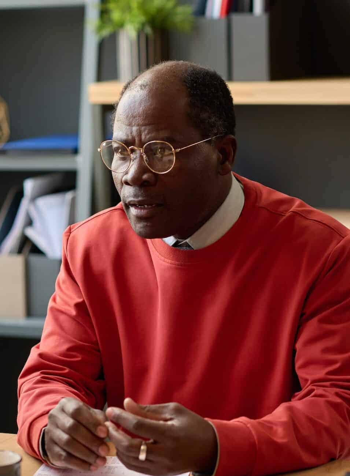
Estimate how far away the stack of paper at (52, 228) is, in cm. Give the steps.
Edges: (70, 190), (56, 259)
True size ≈ 23.0 cm
Size in the image = √((70 − 56)² + (259 − 190)²) = 70 px
Focal length ≈ 1300 px
Distance from the camera = focal length × true size / size in the image = 1300 × 23.0 / 70 = 427.1 cm
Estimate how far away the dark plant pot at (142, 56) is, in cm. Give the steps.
Edges: (125, 30), (125, 82)
True size ≈ 15.6 cm
Size in the image = 82 − 30 = 52 px
Distance from the camera = focal length × true size / size in the image = 1300 × 15.6 / 52 = 390.0 cm
